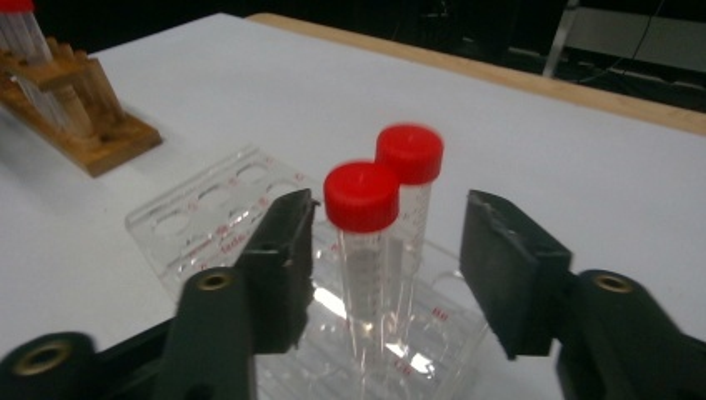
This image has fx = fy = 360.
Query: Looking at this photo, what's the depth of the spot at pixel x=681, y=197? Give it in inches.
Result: 10.7 inches
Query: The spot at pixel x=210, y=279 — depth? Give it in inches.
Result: 2.7 inches
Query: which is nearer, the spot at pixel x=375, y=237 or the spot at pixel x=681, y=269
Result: The spot at pixel x=375, y=237
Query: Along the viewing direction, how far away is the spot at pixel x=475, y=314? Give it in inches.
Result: 8.0 inches
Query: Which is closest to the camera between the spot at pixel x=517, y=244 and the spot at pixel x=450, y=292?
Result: The spot at pixel x=517, y=244
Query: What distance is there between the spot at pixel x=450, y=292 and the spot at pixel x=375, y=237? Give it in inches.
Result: 5.3 inches
